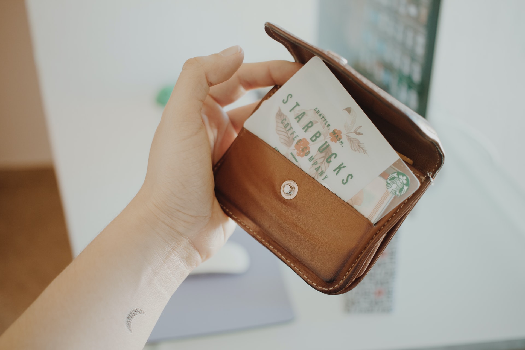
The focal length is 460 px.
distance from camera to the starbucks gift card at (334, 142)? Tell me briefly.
Roughly 271 millimeters.
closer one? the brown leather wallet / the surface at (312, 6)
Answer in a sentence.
The brown leather wallet is closer to the camera.
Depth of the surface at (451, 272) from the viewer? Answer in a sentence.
The surface at (451, 272) sits about 402 millimeters away.
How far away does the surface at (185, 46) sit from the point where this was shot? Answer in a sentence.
It's 401 millimeters away.
